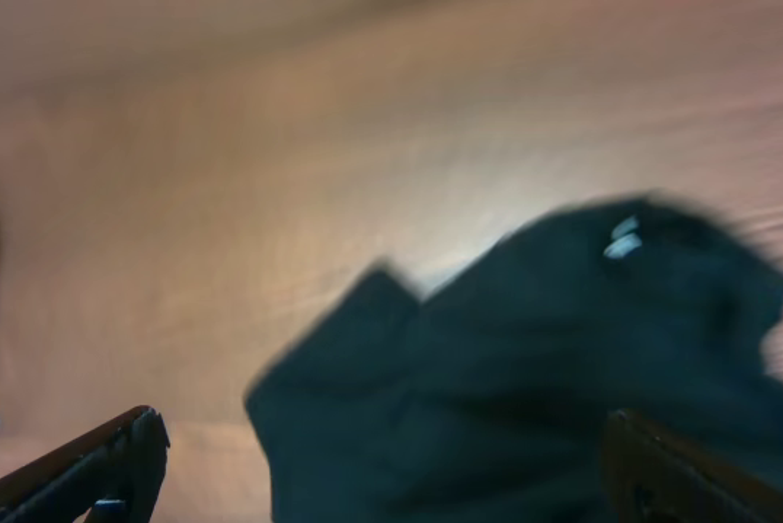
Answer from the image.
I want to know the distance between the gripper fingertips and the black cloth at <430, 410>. 0.293 m
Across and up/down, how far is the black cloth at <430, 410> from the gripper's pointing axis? 0.037 m right, then 0.191 m down
